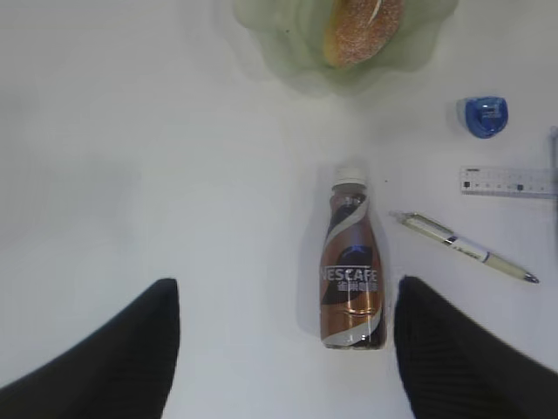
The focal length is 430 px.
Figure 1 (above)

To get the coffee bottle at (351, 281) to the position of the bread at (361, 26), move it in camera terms 1.5 cm right, 23.3 cm up and 3.8 cm forward.
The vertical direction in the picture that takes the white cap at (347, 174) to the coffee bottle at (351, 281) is down.
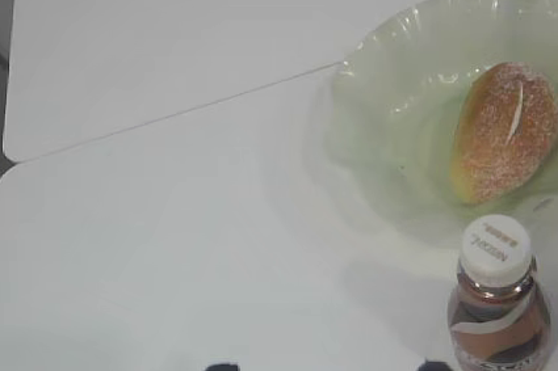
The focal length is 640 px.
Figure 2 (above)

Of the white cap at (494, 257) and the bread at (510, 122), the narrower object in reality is the white cap.
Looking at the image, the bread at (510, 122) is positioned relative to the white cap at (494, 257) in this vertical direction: up.
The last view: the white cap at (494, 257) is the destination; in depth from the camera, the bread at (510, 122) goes closer
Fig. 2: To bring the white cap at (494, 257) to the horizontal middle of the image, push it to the left.
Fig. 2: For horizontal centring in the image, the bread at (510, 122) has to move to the left.
